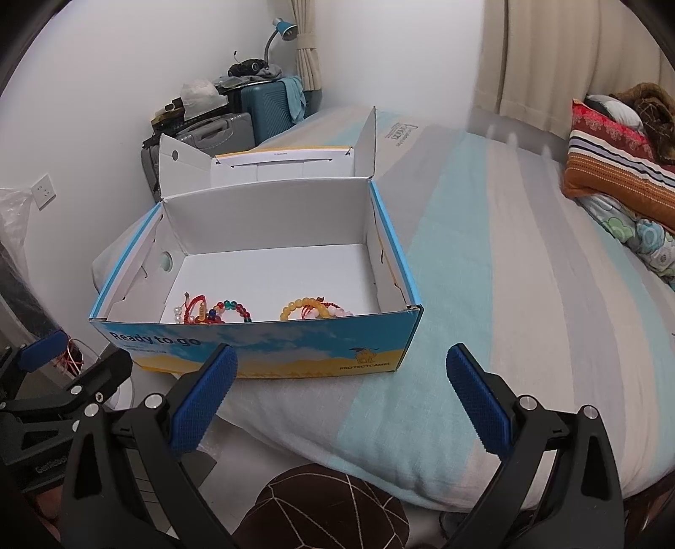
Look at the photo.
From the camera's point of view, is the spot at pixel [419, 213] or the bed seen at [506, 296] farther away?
the spot at pixel [419, 213]
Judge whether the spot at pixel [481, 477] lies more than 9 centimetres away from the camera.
yes
